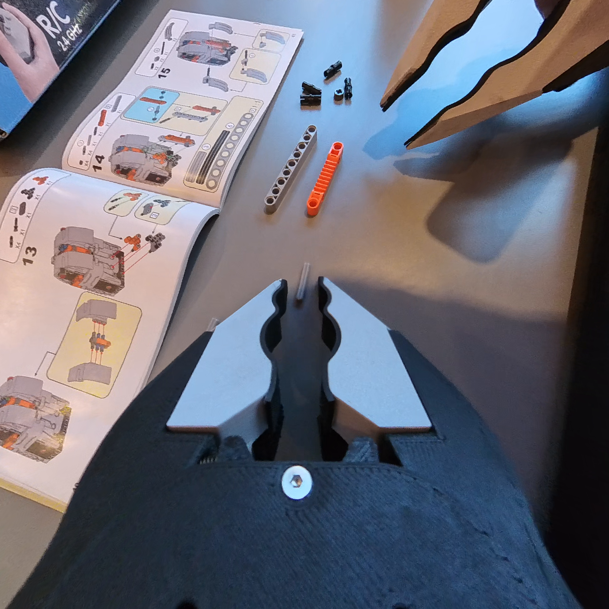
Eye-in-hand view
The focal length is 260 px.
distance camera point <125, 114>
[a] 15.3 inches [b] 7.5 inches
=> b
camera to point <232, 49> distance pls
[a] 8.4 inches [b] 5.4 inches
=> a
Out of point <581, 503> and point <453, 123>, which one is the farther away?
[a] point <581, 503> [b] point <453, 123>
=> b
